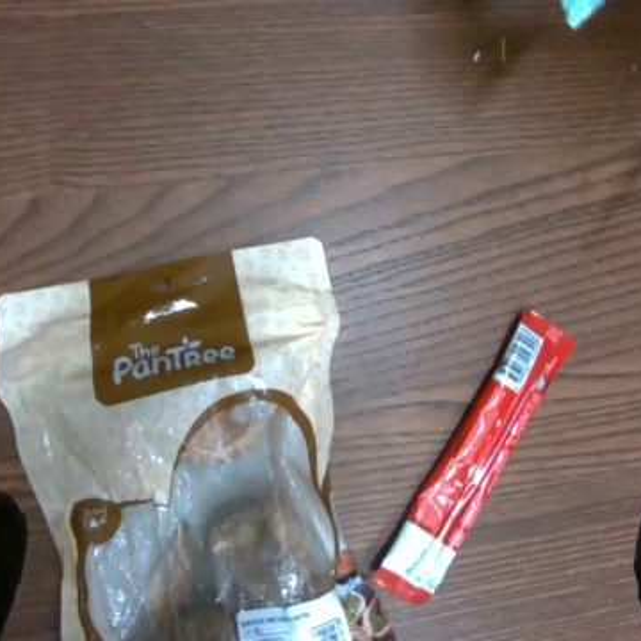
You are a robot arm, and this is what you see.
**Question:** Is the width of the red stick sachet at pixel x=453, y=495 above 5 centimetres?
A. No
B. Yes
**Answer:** A.

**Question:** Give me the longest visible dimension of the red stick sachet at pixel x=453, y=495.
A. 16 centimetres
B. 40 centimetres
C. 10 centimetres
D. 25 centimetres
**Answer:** A.

